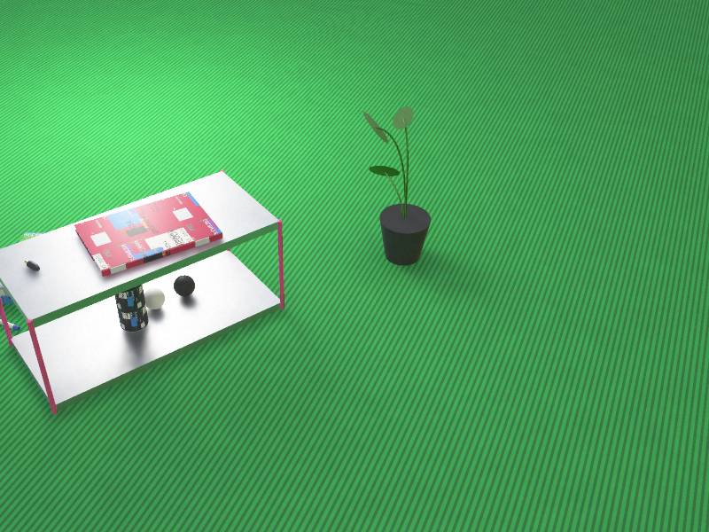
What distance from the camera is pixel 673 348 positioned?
65.71 inches

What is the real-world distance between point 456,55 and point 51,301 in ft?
5.502

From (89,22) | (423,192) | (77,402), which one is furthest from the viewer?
(89,22)

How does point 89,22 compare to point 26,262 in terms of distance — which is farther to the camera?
point 89,22

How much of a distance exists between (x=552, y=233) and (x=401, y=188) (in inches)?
14.94

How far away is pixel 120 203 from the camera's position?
2.000 metres

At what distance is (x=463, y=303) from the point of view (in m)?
1.755

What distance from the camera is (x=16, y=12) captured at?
284.2 cm

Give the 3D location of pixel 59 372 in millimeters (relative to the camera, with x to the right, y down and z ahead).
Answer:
(-532, 193, 1549)

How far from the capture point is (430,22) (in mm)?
2874

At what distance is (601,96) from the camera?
249.1 cm

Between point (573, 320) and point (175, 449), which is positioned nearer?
point (175, 449)

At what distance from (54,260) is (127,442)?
337 mm

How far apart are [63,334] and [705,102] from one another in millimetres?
1883

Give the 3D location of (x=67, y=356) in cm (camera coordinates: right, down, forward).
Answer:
(-52.8, 16.7, 158.1)

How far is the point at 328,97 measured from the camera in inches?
96.05

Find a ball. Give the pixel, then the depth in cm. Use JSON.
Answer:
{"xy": [154, 298], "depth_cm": 166.1}

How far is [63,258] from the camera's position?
1.489m
